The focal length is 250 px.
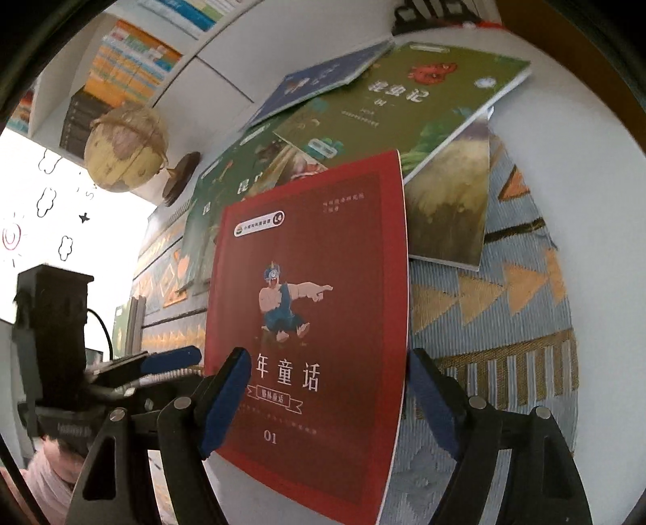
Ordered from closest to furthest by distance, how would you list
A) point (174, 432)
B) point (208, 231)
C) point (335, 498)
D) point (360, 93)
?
1. point (174, 432)
2. point (335, 498)
3. point (360, 93)
4. point (208, 231)

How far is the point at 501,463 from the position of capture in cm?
7.6

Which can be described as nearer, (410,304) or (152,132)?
(410,304)

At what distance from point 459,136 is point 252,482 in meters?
0.299

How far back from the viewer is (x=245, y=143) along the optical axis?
292mm

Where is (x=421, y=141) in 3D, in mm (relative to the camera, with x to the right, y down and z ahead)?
(63, -95, 136)

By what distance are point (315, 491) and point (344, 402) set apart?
0.066 metres

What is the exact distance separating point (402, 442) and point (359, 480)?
0.031m

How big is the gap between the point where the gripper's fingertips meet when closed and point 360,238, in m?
0.065

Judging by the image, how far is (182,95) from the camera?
1.118 feet

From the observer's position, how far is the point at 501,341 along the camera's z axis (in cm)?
9.6

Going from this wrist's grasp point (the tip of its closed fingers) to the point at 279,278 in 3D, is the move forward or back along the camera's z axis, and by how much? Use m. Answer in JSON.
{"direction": "forward", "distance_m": 0.034}

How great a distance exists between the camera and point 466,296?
0.362ft

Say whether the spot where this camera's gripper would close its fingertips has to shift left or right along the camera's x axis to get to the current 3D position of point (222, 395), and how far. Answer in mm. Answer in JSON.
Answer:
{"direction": "left", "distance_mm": 39}

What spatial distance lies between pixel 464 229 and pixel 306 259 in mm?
94

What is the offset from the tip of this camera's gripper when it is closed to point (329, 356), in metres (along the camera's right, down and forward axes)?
(0.001, 0.002, 0.001)

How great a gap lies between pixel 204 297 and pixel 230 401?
19.1 centimetres

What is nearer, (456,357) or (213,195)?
(456,357)

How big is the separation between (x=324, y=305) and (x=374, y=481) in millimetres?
102

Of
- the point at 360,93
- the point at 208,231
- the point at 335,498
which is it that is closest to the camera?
the point at 335,498

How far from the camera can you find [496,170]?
0.369 ft

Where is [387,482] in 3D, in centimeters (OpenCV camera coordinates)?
(3.2, 9.9, 9.4)

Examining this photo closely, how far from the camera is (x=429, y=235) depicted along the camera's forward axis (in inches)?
4.86

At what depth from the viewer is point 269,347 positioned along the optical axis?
0.156 meters

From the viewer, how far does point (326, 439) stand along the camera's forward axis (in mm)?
119

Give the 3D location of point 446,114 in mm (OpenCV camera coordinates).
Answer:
(86, -121, 130)

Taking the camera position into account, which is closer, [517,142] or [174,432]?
[174,432]
